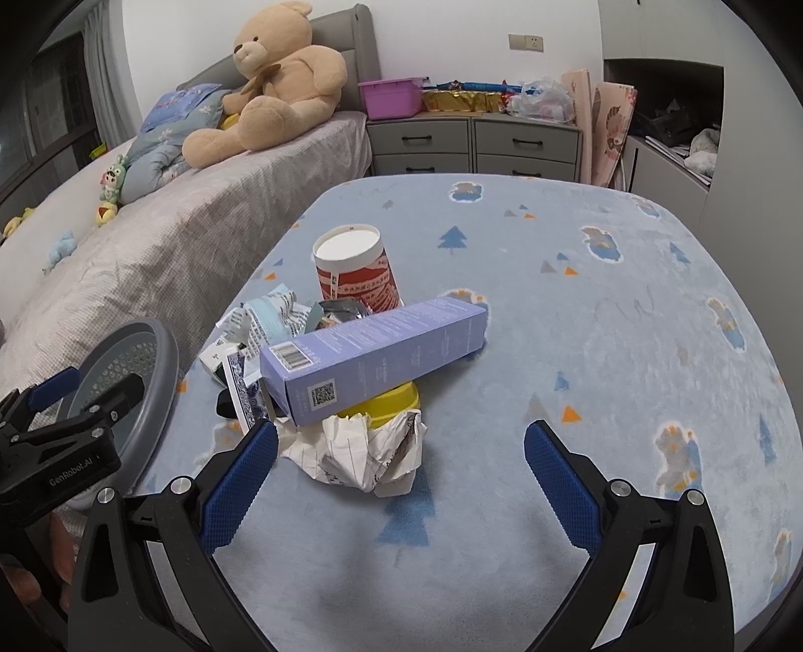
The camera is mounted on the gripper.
Would the red-and-white cup be narrow enough for fingers opened to 4 centimetres? (yes/no)
Answer: no
With respect to the image's vertical axis, is the long purple box seen at (319,374) displaced down or up from the red-and-white cup?
Answer: down
In this photo, which way must the yellow lid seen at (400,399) travel vertically to reach the red-and-white cup: up or down?
Answer: up
To reach the long purple box seen at (319,374), which is stationary, would the red-and-white cup move closer to the camera or farther from the camera?
Answer: closer
